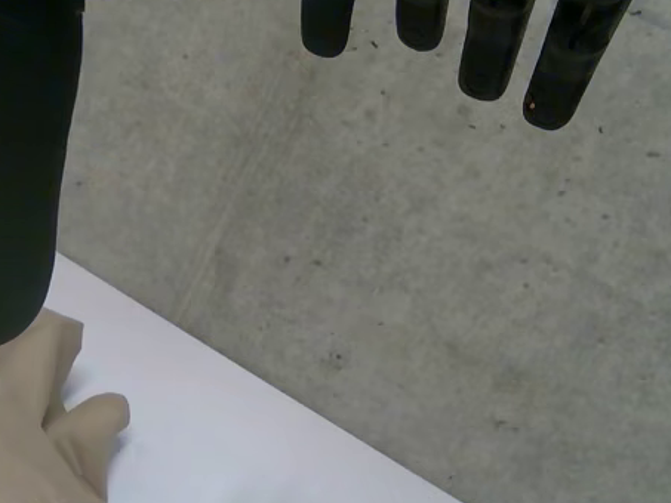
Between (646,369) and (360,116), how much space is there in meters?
0.423

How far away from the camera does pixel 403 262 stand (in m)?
0.694

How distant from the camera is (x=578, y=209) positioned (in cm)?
64.7

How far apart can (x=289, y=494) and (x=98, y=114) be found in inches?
21.23

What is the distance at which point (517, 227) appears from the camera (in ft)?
2.173

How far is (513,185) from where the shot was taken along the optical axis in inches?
25.96

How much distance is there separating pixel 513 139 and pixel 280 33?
0.986 feet

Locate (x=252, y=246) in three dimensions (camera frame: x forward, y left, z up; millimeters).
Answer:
(733, 105, 6)

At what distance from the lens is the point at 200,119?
73.4cm

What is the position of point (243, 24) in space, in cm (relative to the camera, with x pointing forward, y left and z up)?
(71.1, 11.3, 27.9)

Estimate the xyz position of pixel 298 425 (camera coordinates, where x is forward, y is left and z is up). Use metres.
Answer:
(0.689, 0.044, -0.207)

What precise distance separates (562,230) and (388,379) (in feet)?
0.862

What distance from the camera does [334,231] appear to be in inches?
27.91

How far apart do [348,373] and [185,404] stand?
0.202 metres

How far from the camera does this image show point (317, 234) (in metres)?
0.714

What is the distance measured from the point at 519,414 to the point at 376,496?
19.0 cm

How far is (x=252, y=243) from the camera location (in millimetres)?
733

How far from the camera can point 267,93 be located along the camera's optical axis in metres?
0.712
